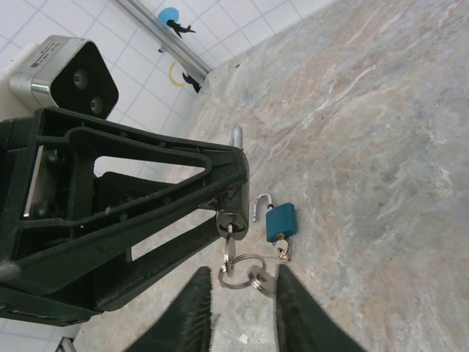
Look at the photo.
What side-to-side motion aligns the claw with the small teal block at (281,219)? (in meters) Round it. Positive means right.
0.04

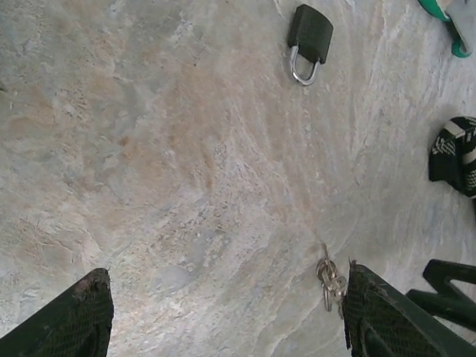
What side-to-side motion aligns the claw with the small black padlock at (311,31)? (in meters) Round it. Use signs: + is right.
0.06

